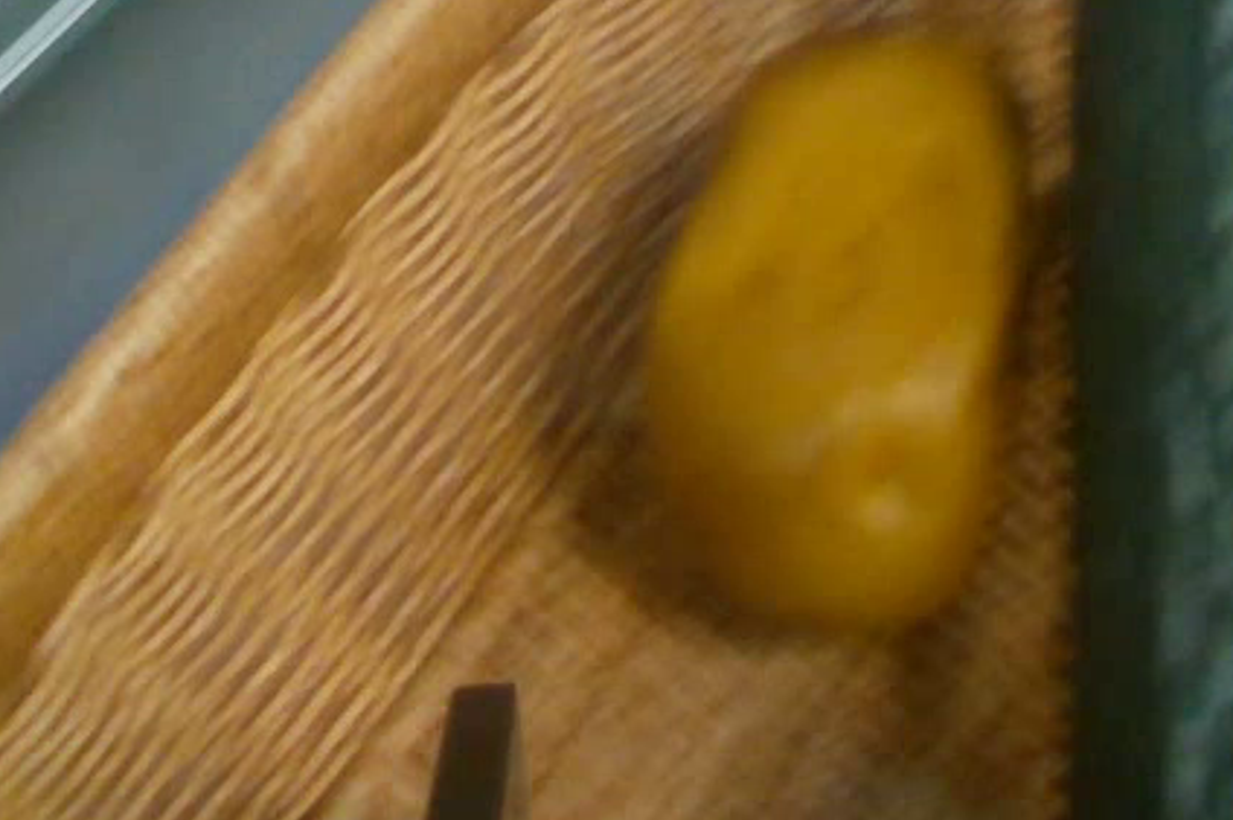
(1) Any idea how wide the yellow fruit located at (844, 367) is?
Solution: 0.050 meters.
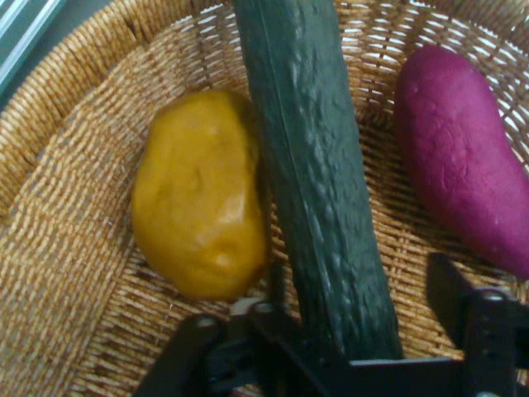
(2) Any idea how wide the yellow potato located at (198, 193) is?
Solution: 0.052 meters.
